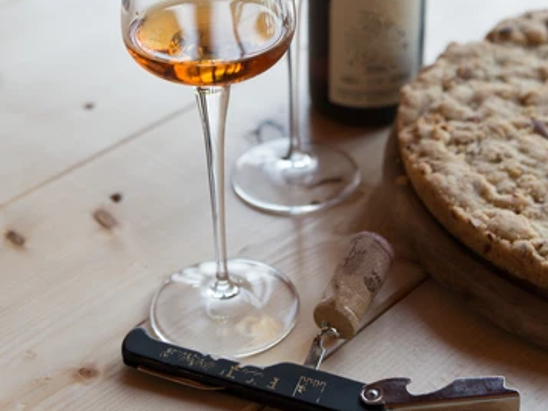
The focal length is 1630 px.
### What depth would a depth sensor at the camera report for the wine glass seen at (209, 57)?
670 mm

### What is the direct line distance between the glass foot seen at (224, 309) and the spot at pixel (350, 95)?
165 mm

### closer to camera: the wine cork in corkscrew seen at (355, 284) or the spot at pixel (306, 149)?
the wine cork in corkscrew seen at (355, 284)

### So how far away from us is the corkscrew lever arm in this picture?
671 mm

